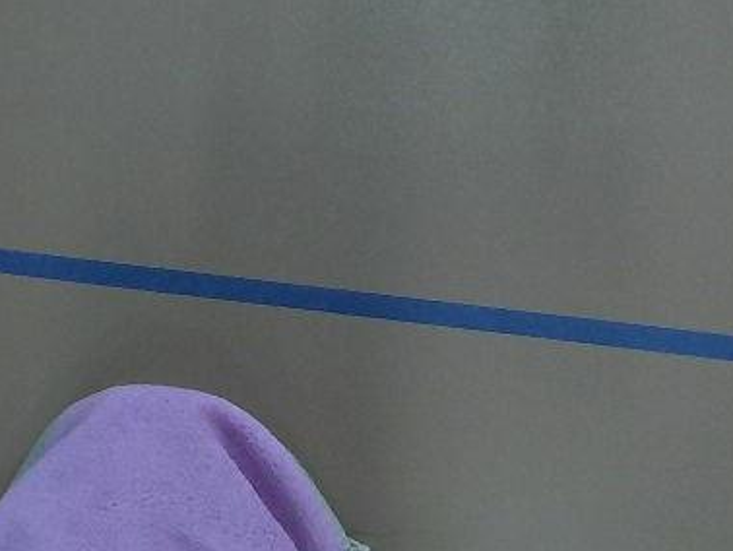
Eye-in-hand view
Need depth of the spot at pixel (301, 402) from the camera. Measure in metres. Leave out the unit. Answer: 0.366
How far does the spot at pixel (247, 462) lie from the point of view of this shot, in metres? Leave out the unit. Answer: 0.350
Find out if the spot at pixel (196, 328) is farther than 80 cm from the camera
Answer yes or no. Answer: no
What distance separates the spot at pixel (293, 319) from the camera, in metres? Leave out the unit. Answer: 0.368
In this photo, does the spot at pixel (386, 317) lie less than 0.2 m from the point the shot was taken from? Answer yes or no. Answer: no
